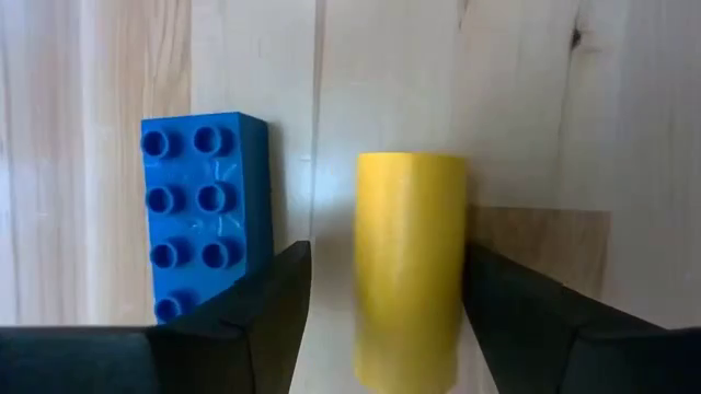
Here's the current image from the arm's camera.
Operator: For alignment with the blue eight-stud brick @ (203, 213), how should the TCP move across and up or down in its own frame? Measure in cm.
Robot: left: 5.2 centimetres and up: 1.8 centimetres
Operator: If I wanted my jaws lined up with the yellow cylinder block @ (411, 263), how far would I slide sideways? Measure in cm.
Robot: right: 0.4 centimetres
